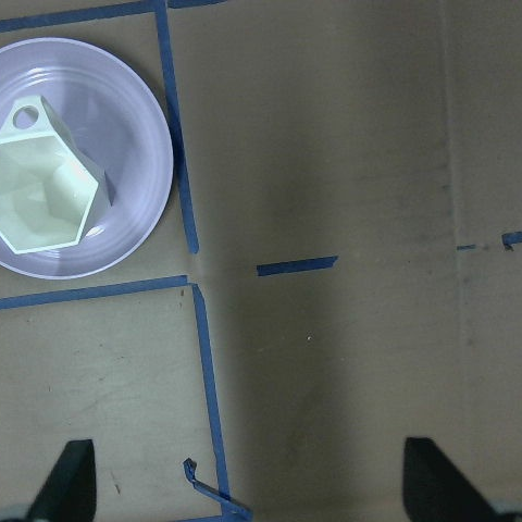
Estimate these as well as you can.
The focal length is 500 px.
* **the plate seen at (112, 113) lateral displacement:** 10 cm to the left
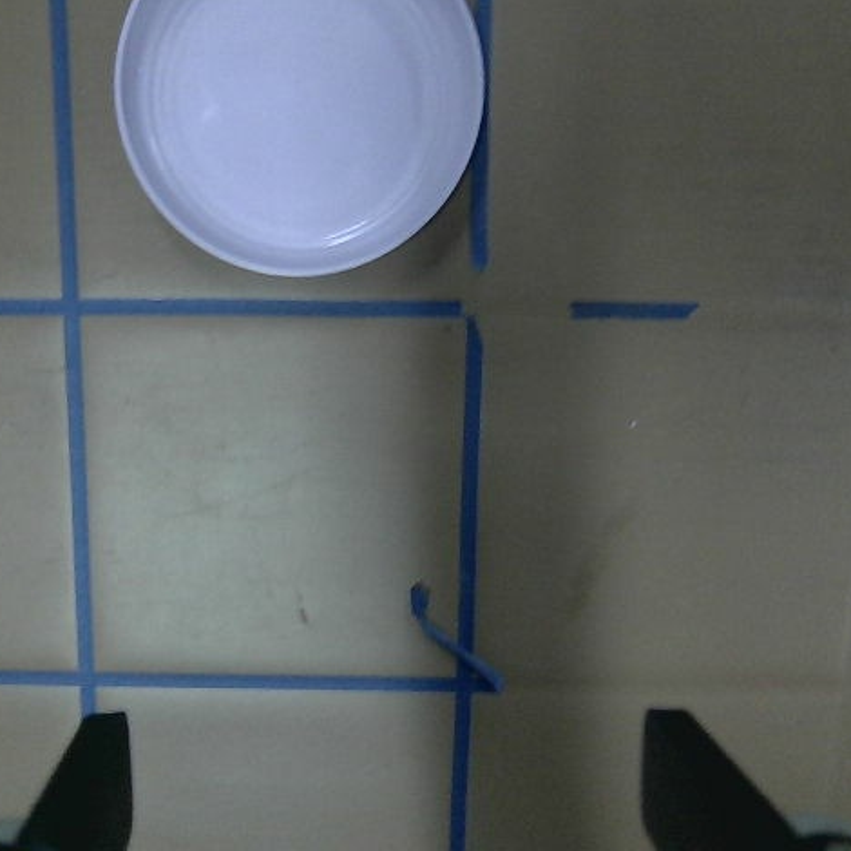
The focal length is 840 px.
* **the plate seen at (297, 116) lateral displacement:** 3 cm to the left
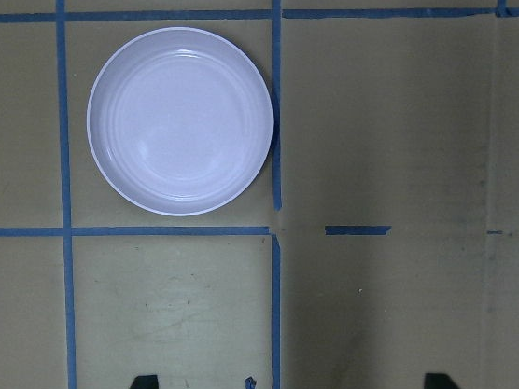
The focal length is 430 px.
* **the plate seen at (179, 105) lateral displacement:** 10 cm to the left
